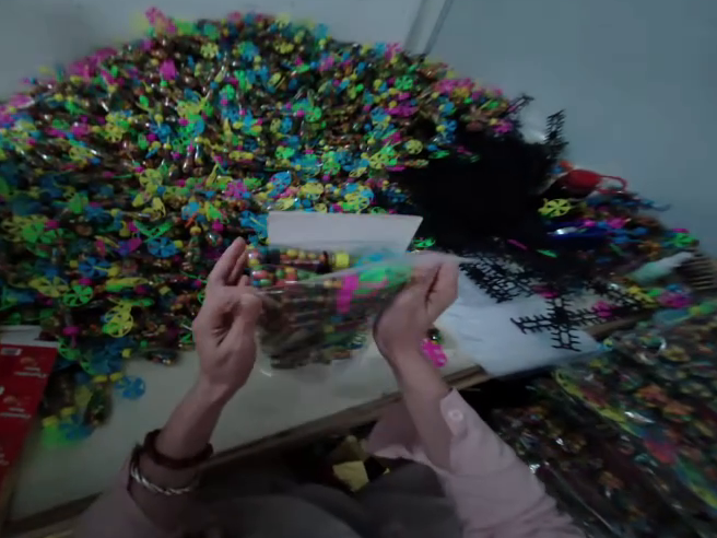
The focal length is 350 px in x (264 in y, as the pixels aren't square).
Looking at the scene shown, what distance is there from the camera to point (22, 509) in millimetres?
316

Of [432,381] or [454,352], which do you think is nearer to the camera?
[432,381]

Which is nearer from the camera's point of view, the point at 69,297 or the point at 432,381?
the point at 432,381

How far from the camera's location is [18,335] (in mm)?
401

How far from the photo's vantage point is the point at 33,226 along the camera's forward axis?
0.452m

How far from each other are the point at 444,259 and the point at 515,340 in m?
0.448

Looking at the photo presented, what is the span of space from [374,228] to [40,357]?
49.7 cm

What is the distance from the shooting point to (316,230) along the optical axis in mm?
267

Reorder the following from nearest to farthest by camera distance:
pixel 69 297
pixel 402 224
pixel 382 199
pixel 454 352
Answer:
pixel 402 224 → pixel 69 297 → pixel 454 352 → pixel 382 199

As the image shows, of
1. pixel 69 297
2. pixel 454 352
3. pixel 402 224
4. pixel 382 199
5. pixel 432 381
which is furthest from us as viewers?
pixel 382 199

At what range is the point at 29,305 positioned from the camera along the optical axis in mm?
445

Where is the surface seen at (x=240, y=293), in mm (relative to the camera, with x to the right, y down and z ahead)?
(-86, 24, 242)

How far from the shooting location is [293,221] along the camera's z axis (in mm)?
256

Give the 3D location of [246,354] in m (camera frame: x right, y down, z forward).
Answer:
(-0.085, 0.086, 0.252)

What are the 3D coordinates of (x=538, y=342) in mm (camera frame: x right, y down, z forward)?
(292, 165, 679)

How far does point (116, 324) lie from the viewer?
40.5cm

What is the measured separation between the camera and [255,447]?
0.423 m

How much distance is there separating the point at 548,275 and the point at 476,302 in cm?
16.8

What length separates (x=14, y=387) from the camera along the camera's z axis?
36.8 cm

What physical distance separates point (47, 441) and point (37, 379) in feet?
0.337

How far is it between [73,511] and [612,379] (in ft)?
2.145

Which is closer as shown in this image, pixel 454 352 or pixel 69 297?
pixel 69 297

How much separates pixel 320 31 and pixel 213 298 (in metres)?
1.083
